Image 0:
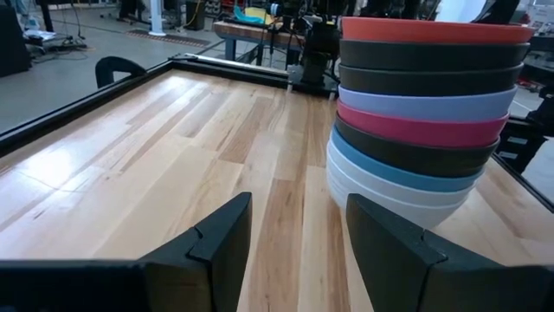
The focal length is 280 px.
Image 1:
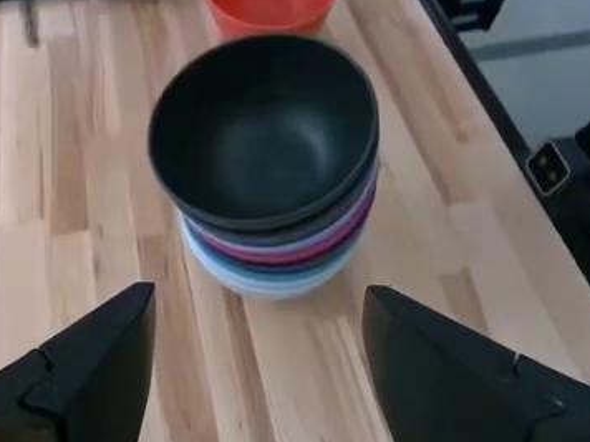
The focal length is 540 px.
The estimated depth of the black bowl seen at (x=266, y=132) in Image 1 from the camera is 39.9 cm.
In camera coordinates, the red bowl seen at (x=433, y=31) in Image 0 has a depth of 18.2 cm.
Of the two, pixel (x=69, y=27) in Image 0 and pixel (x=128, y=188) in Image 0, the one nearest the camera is pixel (x=128, y=188) in Image 0.
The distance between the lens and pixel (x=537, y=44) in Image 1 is 205.6 cm.
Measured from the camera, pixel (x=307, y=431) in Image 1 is 43.9 cm away.
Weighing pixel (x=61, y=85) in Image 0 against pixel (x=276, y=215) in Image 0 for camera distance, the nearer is pixel (x=276, y=215) in Image 0.
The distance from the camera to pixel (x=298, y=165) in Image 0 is 41.0 cm.
